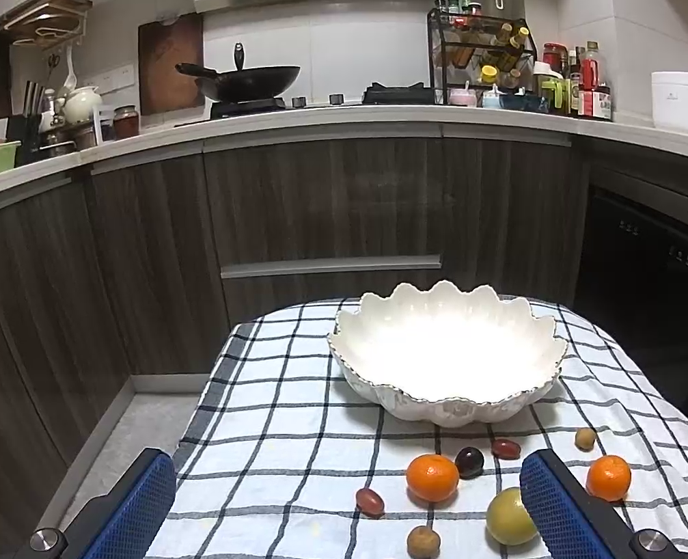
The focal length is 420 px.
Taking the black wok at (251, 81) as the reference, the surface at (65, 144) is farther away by 0.182 m.
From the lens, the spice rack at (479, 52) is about 1.228 m away.
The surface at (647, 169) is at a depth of 0.688 m.
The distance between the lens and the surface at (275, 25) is 1.320 m.
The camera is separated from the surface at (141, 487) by 0.080 m.
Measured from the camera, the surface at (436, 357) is 0.535 m away.
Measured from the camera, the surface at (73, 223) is 0.944 m away.
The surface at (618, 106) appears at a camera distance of 0.944 m.
